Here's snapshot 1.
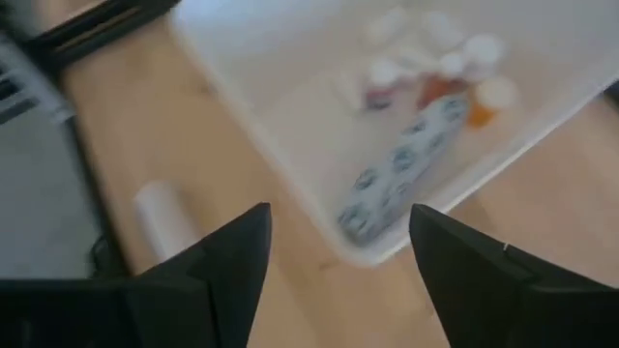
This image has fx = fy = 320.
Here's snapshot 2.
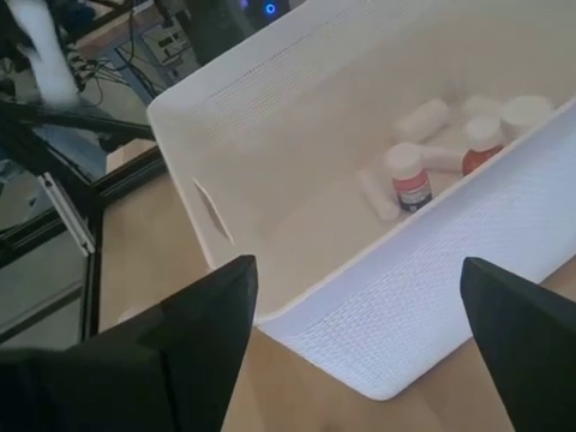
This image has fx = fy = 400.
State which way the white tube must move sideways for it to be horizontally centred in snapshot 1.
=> right
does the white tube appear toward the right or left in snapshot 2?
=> right
